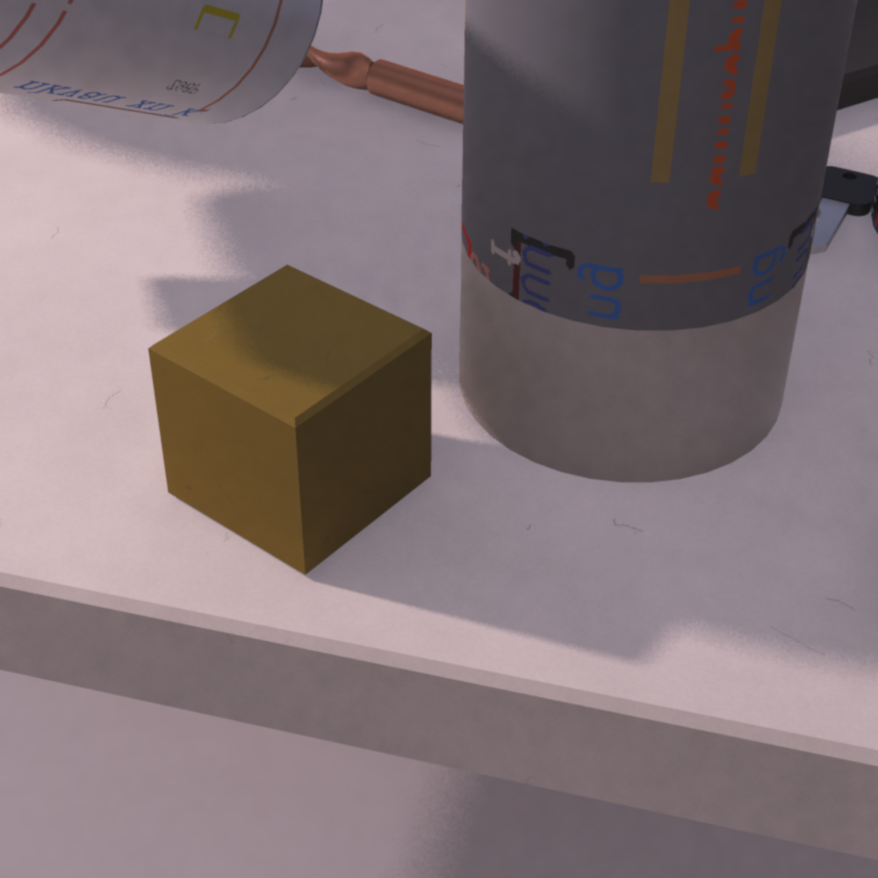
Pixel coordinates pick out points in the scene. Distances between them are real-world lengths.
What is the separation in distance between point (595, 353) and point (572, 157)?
1.72 inches

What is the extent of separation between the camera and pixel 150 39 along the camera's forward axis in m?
0.32

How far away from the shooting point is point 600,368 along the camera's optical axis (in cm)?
31.2

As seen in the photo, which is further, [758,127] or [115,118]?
[115,118]

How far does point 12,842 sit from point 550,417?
1110 millimetres

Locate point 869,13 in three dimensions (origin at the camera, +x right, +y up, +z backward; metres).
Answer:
(0.141, 0.139, -0.497)

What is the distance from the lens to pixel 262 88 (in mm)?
366

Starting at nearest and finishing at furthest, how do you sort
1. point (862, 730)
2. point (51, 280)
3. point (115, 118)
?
point (862, 730)
point (51, 280)
point (115, 118)

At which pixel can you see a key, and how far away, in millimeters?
(841,203), 418 millimeters

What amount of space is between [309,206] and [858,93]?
0.576 feet

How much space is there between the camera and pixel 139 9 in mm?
308

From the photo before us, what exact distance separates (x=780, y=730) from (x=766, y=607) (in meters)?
0.03

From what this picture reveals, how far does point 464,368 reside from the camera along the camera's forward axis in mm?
347

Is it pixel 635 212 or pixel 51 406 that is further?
pixel 51 406

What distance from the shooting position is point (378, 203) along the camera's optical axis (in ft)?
1.39

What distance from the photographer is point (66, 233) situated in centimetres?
40.9

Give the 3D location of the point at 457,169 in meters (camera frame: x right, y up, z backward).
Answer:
(0.005, 0.077, -0.438)

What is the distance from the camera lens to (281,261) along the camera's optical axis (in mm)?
399
